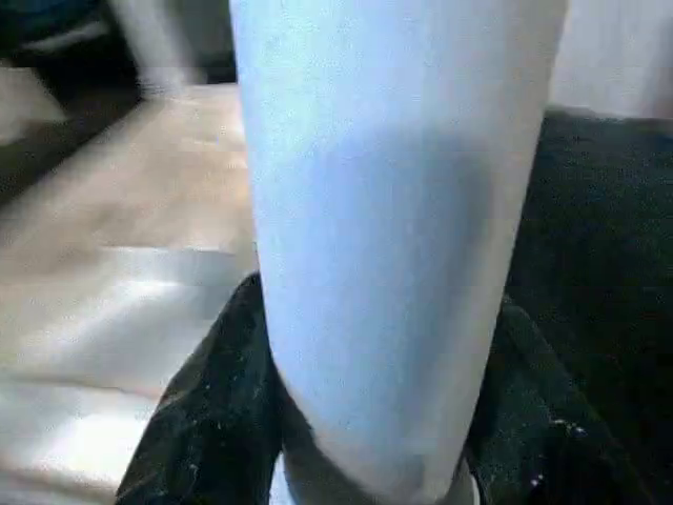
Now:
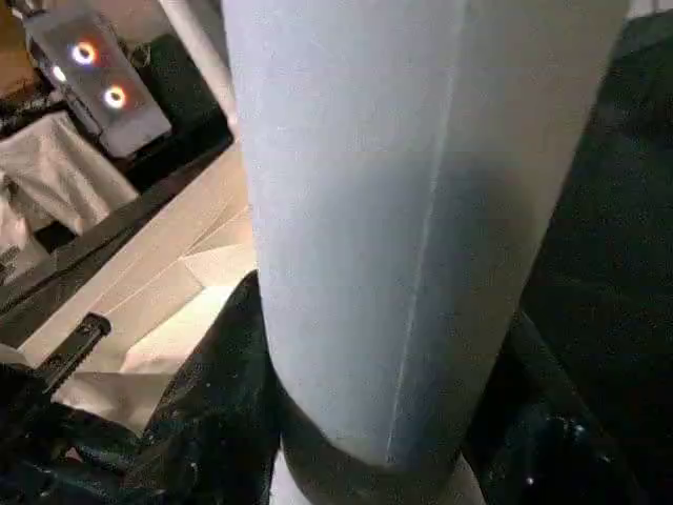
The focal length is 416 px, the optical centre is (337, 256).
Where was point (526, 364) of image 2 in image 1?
on the gripper
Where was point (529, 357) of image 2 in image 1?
on the gripper
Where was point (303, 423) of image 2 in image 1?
on the gripper
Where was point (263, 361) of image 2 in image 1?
on the gripper
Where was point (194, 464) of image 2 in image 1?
on the gripper
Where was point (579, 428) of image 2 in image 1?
on the gripper
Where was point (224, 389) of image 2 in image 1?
on the gripper
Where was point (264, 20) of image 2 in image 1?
out of view
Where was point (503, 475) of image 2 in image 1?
on the gripper
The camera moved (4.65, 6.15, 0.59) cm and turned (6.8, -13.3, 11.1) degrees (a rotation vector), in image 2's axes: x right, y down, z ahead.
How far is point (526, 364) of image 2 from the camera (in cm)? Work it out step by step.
Same point in image 1: it moves with the camera, so can't triangulate
Estimated depth: about 6.8 cm
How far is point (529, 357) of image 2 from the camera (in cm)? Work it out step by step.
Same point in image 1: it moves with the camera, so can't triangulate
Estimated depth: about 7.0 cm
